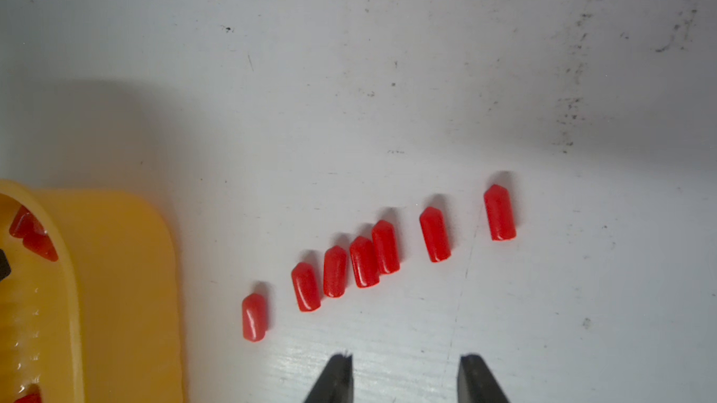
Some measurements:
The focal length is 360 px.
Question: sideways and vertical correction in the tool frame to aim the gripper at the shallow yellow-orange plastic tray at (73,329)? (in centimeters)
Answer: 13.8 centimeters left, 3.5 centimeters down.

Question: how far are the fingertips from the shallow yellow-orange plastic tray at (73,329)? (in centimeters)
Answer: 14.9 centimeters.

